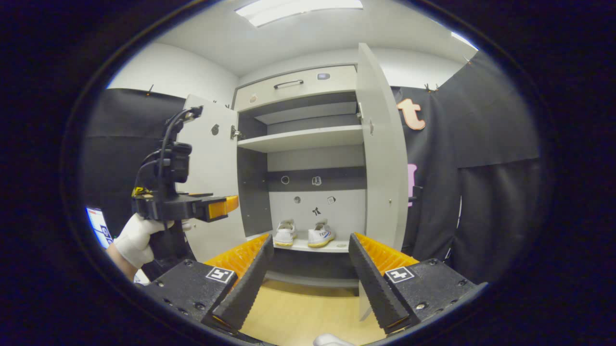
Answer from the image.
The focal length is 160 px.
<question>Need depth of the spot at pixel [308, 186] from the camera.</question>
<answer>Around 75.9 cm.</answer>
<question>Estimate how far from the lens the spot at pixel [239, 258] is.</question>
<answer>9.3 cm, roughly.</answer>
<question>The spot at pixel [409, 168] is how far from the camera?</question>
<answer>Roughly 85.9 cm.</answer>
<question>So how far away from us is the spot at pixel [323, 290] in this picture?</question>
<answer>Looks like 52.5 cm.</answer>
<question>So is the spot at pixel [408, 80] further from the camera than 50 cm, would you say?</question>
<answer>yes</answer>
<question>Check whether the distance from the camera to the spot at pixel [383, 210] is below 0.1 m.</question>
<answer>no</answer>
